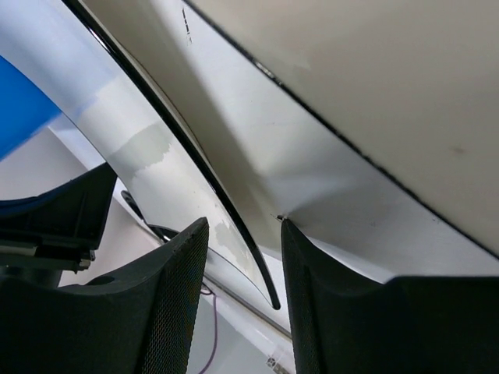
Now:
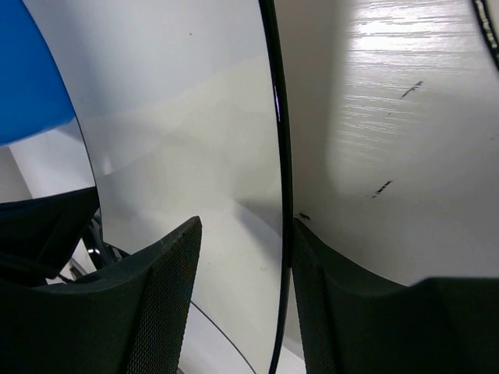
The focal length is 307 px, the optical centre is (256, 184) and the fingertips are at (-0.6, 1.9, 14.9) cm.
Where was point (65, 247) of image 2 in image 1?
[97, 220]
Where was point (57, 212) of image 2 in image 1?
[82, 191]
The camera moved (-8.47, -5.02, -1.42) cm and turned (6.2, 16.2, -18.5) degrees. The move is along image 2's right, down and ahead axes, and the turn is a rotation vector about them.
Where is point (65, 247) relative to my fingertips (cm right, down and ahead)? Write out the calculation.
Same point in image 1: (97, 220)
Lens distortion: small
Without the rotation = (97, 220) rotated by (-6.2, -16.2, 18.5) degrees = (-48, 184)
Parallax in x = -48 − 65 = -113 px
Pixels from centre = -48 − 256 = -304 px
Depth = (focal length × move right − pixels from centre × move ahead) ÷ parallax = (307 × (-8.47) − (-304) × (-1.42)) ÷ (-113) = (-2600.29 − 431.68) ÷ (-113) = -3031.97 ÷ (-113) = 26.8 cm
Right of the camera ≈ -16.9 cm
Down from the camera ≈ 5.5 cm
Offset = (right, down, depth) − fingertips = (-16.9, 5.5, 26.8) − (-0.6, 1.9, 14.9) = (-16.3, 3.6, 11.9) cm
Would closing now pinch that exact spot? no
